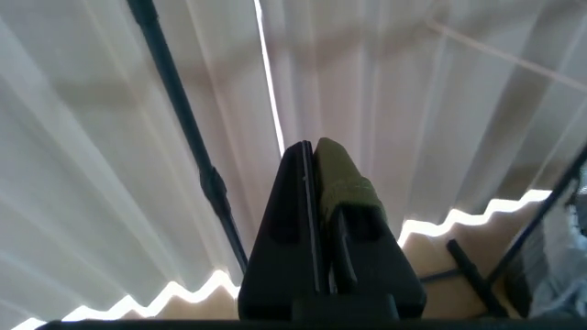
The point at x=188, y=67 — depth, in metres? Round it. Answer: 0.54
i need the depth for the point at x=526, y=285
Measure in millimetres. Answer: 900
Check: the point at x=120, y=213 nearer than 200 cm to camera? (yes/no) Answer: Yes
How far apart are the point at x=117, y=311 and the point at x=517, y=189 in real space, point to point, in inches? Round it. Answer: 60
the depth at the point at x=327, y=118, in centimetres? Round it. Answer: 70
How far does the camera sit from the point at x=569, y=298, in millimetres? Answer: 711
